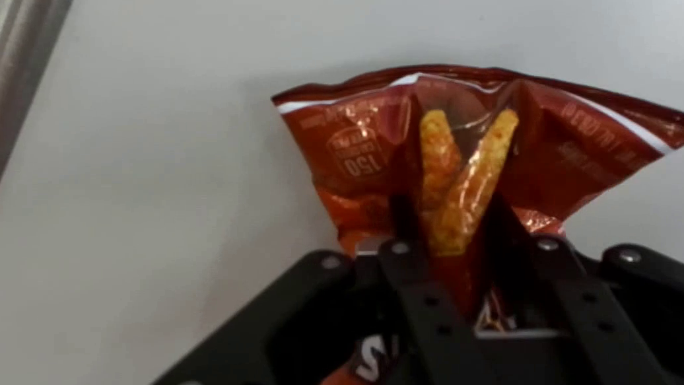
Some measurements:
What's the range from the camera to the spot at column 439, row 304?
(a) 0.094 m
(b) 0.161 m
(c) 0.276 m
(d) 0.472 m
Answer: (a) 0.094 m
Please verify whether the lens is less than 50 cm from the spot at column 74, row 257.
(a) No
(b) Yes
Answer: (b) Yes
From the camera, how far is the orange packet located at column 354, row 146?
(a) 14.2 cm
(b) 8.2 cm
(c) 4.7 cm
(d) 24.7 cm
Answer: (a) 14.2 cm
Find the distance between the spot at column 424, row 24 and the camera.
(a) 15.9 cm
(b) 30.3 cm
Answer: (a) 15.9 cm
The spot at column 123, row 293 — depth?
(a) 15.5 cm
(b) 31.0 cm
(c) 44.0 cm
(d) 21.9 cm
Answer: (d) 21.9 cm
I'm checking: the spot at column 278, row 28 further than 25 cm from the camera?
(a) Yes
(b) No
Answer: (b) No
